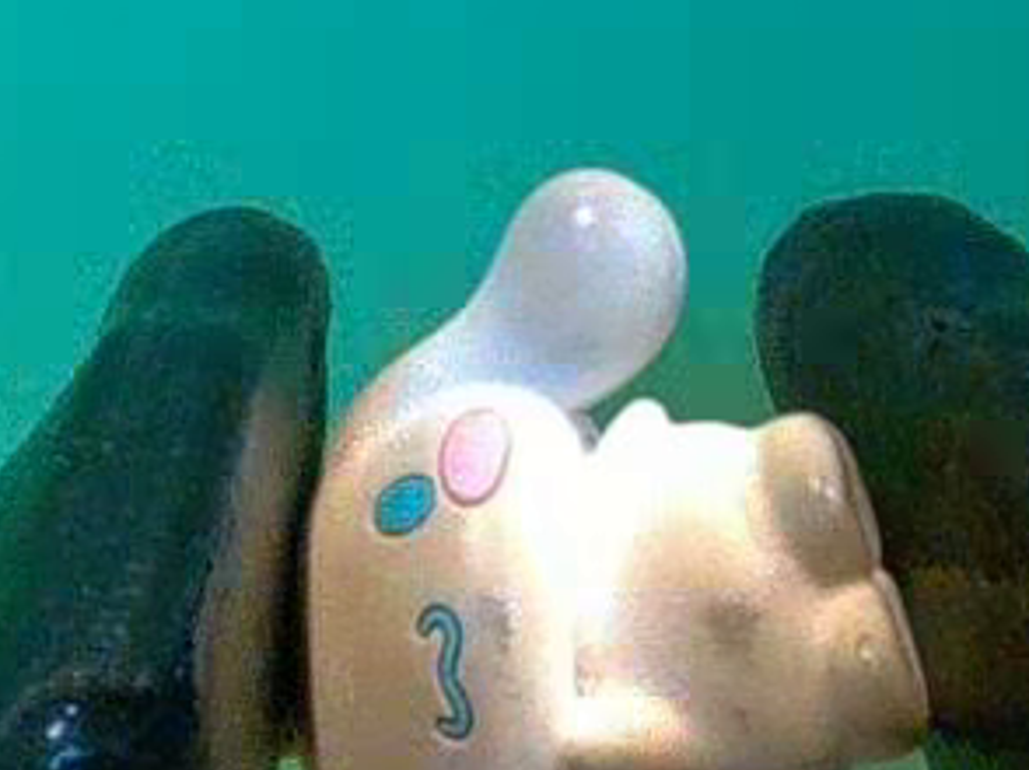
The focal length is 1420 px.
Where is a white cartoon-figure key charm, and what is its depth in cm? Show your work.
Location: (572, 617)
Opposite edges: (323, 481), (898, 755)
Span in the image = √((898 − 323)² + (755 − 481)²) = 637 px
Real span ≈ 3.5 cm
Depth = focal length × real span / span in the image = 1420 × 3.5 / 637 = 7.8 cm
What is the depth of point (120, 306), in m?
0.087
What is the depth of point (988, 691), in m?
0.071
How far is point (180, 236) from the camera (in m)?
0.104
